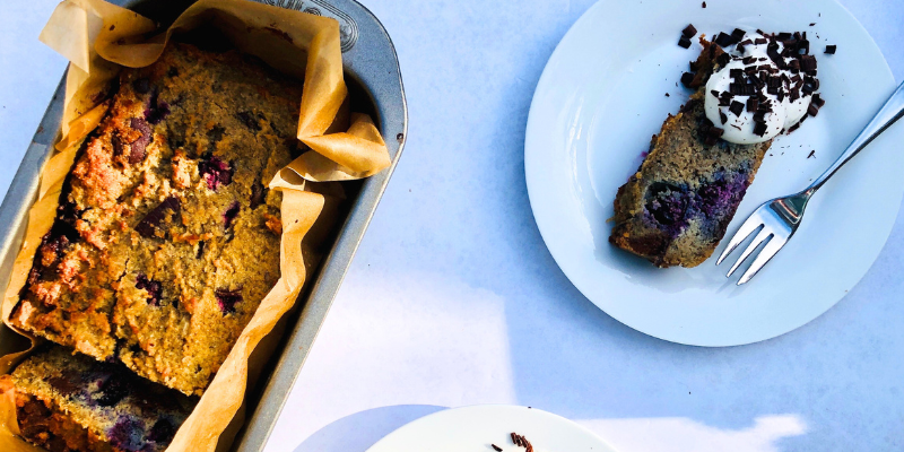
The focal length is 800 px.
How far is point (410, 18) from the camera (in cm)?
40.1
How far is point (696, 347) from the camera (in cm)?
40.6
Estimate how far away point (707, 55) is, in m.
0.39
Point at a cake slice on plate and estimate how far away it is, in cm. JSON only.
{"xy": [713, 145], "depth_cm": 38.3}
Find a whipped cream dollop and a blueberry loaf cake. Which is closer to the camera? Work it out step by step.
Whipped cream dollop: at (762, 86), depth ~ 36.9 cm
Blueberry loaf cake: at (170, 219), depth ~ 33.5 cm
Compare the depths: 33.5 < 36.9
Closer: blueberry loaf cake
